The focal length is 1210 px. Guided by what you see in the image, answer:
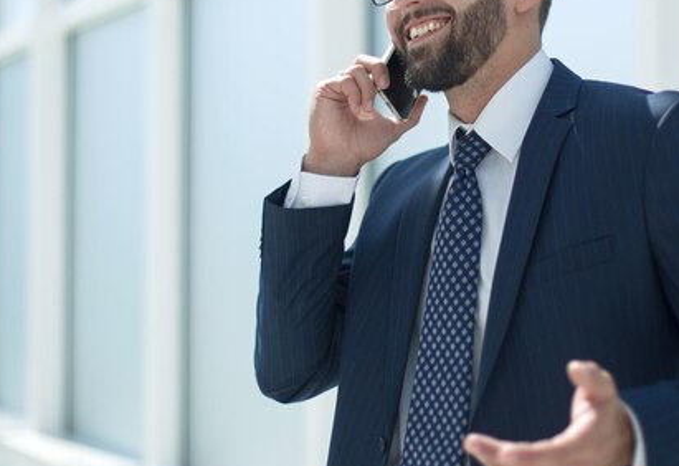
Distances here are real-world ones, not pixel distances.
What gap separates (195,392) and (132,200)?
100 cm

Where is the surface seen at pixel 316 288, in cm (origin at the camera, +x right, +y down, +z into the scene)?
(-3, 8, 177)

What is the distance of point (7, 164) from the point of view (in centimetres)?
682

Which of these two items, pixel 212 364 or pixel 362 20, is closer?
pixel 362 20

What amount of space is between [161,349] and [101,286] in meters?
0.95

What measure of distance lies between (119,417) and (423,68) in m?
3.85

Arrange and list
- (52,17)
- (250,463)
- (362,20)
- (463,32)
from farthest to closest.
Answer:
(52,17) → (250,463) → (362,20) → (463,32)

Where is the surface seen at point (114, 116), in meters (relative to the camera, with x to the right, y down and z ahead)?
(-0.99, -0.51, 5.31)

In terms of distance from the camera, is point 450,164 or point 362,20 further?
point 362,20

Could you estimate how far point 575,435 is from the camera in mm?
1128

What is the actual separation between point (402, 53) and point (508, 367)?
50 centimetres

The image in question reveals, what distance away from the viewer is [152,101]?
15.1ft

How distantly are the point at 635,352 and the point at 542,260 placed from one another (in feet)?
0.50

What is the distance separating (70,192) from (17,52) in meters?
1.18

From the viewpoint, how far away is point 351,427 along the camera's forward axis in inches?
66.7

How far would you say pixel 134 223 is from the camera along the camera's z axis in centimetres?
511

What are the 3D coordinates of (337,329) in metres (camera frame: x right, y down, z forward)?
(0.00, 0.15, 1.87)

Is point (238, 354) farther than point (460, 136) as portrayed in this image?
Yes

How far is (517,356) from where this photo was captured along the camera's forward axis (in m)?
1.46

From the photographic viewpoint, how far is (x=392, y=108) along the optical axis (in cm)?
190

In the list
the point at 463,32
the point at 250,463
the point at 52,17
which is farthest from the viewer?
the point at 52,17

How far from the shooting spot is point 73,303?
5718 mm

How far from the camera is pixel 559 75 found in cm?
163
